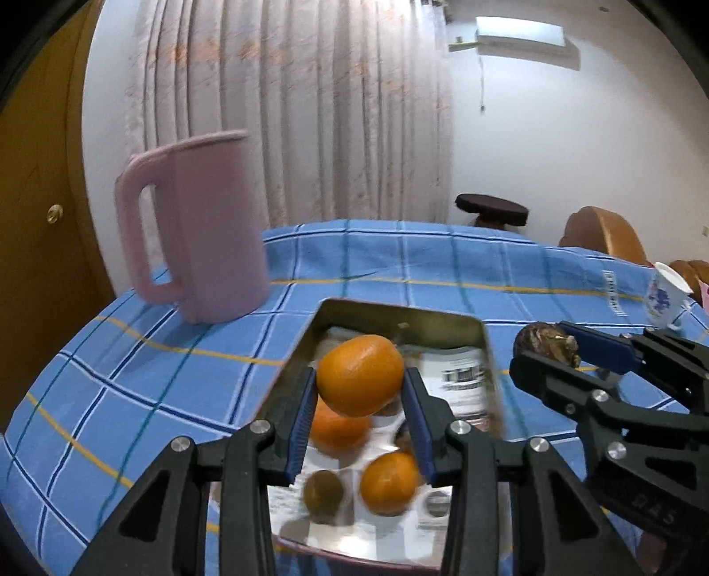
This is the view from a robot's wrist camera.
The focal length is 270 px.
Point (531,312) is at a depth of 308 millimetres.
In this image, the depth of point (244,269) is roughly 298 millimetres.
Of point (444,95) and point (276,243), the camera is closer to point (276,243).
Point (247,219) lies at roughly 281 millimetres from the camera.
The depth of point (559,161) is 1695 millimetres.
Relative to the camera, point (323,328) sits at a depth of 262 millimetres.
